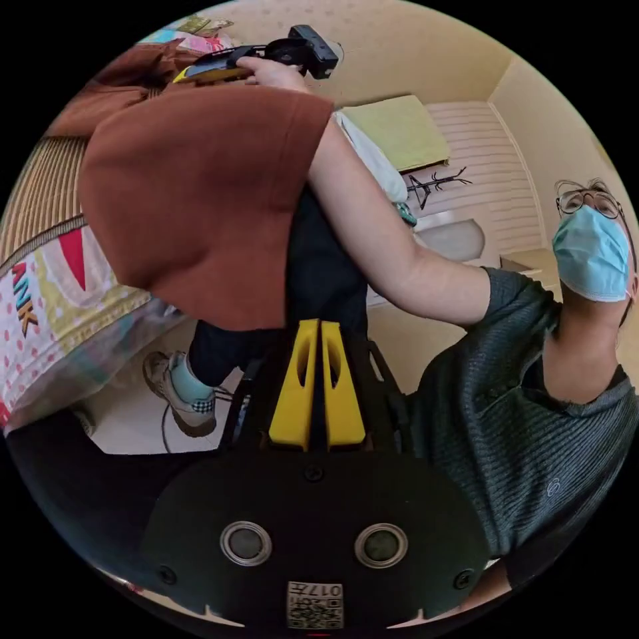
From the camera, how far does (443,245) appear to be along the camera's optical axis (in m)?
2.109

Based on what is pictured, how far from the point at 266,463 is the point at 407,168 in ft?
8.548

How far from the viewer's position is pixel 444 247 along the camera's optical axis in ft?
6.918

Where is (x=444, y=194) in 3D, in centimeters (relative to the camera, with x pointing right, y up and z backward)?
(164.6, 177.4, -186.5)

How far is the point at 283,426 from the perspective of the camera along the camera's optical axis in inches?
2.51

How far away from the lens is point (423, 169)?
5.703 ft

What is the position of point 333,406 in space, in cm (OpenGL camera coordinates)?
(0.4, -3.3, -7.2)

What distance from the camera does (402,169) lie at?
1.617 metres

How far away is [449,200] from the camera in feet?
6.142

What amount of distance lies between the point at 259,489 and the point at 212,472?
17mm

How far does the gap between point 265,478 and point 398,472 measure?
0.130 feet

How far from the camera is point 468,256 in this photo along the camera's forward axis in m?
1.998

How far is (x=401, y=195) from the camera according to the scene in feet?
2.006

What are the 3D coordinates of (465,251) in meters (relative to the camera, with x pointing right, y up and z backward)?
(1.926, 0.993, -1.997)

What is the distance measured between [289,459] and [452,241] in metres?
2.895

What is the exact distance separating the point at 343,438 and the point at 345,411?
0.039 ft

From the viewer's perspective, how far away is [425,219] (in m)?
2.121

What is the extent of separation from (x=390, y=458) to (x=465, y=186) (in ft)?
10.435
